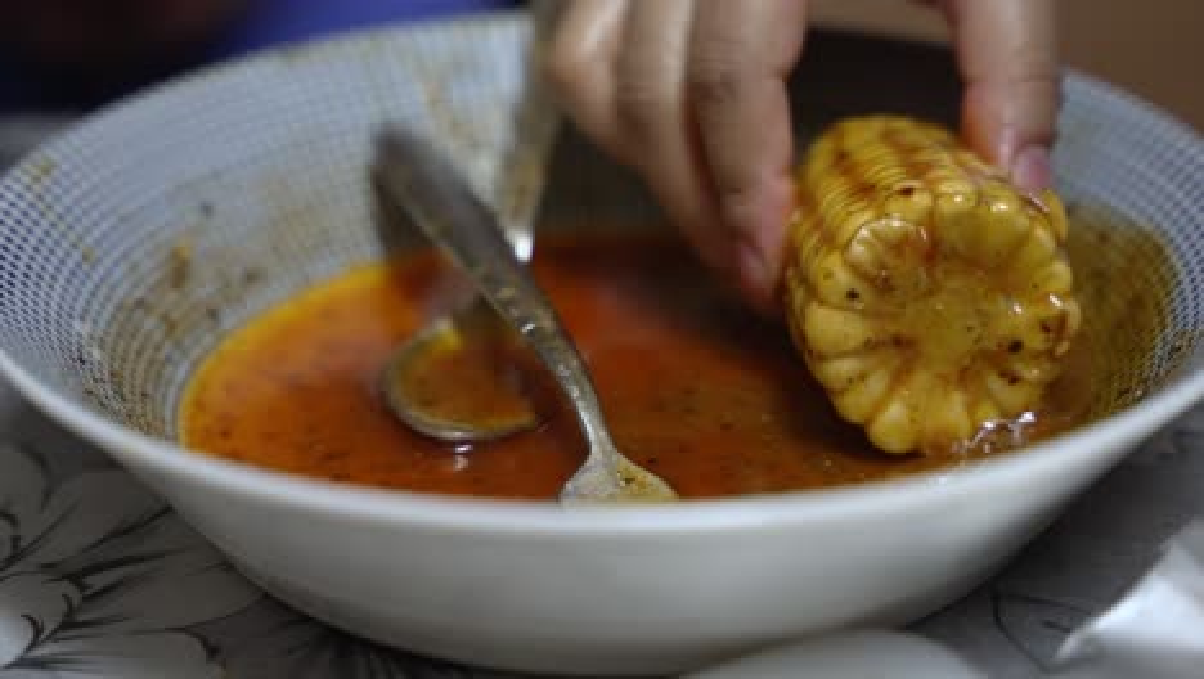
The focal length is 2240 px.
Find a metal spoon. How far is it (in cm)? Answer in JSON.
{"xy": [479, 315], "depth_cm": 48.5}
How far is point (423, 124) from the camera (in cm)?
52.6
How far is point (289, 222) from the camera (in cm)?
50.9
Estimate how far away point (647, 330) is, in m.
0.481
